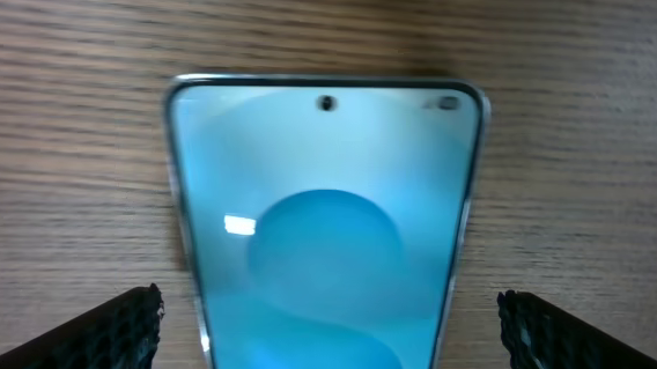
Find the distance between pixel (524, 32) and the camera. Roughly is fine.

Close to 0.08 m.

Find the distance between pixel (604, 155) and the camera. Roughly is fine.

Close to 0.10 m.

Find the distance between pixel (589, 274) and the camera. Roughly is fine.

Close to 0.11 m.

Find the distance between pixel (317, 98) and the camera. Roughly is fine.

Close to 0.08 m.

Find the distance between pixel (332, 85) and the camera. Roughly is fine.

Close to 0.08 m.

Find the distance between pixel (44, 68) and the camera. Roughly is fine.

Close to 0.08 m.

